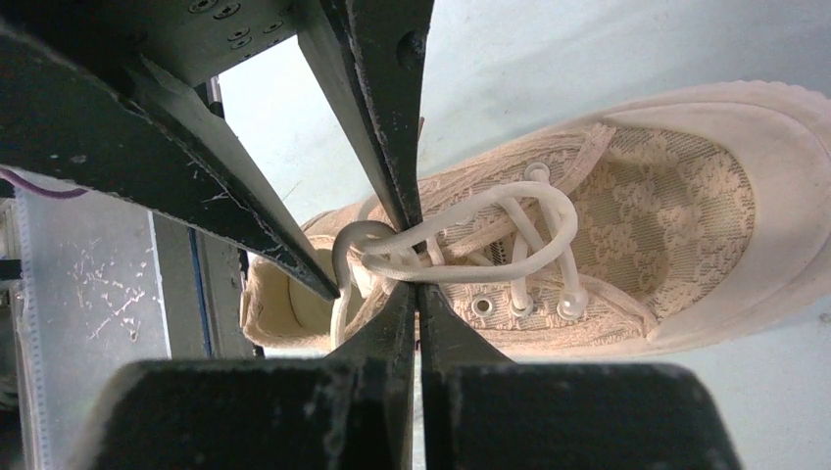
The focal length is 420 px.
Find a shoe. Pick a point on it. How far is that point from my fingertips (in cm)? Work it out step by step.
Where the fingertips would meet: at (417, 286), depth ≈ 14.9 cm
Shoe: at (650, 264), depth ≈ 15.3 cm
Forward = object depth - fingertip depth = 15.3 - 14.9 = 0.4 cm
Right of the fingertips ≈ 8.5 cm
Down from the fingertips ≈ -0.7 cm
Total distance = √(forward² + right² + down²) = √(0.4² + 8.5² + (-0.7)²) = 8.5 cm
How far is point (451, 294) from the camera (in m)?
0.170
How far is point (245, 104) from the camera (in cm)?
33.1
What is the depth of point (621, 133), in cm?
14.7
